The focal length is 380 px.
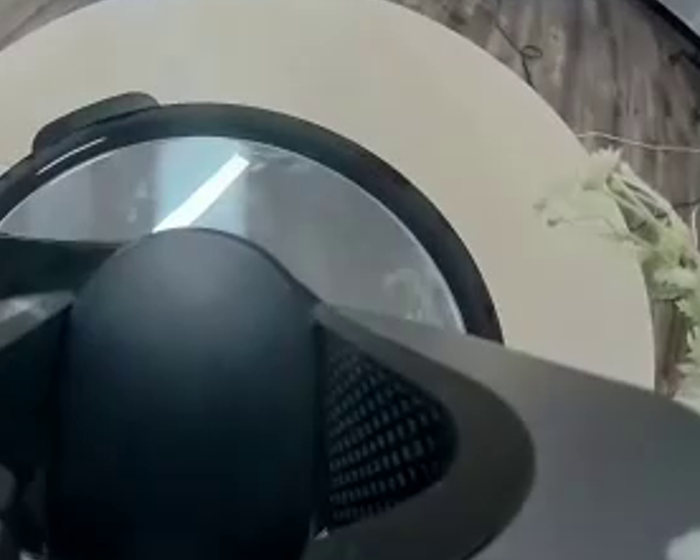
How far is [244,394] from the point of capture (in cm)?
9.1

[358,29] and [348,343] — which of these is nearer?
[348,343]

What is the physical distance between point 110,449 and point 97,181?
0.415 ft

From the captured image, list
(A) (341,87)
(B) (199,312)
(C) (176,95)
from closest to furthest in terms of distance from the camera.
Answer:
1. (B) (199,312)
2. (C) (176,95)
3. (A) (341,87)

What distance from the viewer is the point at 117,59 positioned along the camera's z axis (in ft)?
1.12

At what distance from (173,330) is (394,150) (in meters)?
0.40

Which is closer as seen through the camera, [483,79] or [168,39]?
[168,39]

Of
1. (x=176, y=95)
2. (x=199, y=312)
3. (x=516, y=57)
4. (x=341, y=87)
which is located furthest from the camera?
(x=516, y=57)

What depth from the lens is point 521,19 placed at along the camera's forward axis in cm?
159.9

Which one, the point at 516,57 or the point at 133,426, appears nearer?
the point at 133,426

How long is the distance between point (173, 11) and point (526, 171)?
0.50 m

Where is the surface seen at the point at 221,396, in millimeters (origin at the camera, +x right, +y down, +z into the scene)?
(-27, 28, 89)

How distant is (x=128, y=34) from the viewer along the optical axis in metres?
0.35

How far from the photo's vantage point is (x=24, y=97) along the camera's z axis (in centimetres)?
29.6

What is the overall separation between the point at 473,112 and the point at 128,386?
0.51m

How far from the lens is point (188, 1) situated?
378mm

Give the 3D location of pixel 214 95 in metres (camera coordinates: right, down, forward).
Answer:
(-0.144, -0.203, 0.377)

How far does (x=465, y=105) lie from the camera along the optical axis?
48.6 centimetres

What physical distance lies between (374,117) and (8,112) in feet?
1.45

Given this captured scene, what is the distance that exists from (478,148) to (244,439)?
18.35 inches

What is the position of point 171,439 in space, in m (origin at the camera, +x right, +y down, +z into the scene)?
(-0.039, 0.041, 0.089)

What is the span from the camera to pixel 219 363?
0.283 ft

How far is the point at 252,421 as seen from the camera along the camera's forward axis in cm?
9.4
